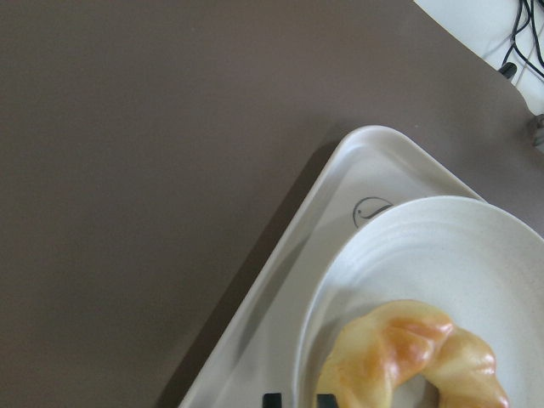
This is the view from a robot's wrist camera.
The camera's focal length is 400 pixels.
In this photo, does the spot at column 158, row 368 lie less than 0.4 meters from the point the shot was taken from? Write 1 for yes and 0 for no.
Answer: 1
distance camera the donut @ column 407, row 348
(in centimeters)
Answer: I'd say 16.9 centimeters.
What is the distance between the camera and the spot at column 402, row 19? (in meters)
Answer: It's roughly 0.279 meters from the lens.
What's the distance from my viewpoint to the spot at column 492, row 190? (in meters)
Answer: It's roughly 0.269 meters from the lens.
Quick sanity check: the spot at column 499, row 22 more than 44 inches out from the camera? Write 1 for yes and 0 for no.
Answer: 0
